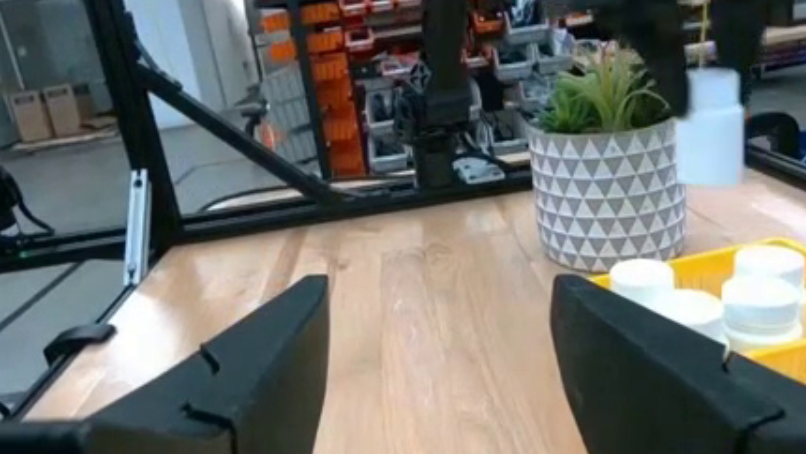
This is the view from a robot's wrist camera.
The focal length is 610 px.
Prompt: Between saying the patterned plant pot at <608, 190> is on the photo's right and saying it is on the photo's left, which is accurate, the second or the first?
Response: the first

Prompt: If a hook dragged the bottle at <711, 124> horizontally until it lined up with the picture's centre, would it move right or left?
Response: left

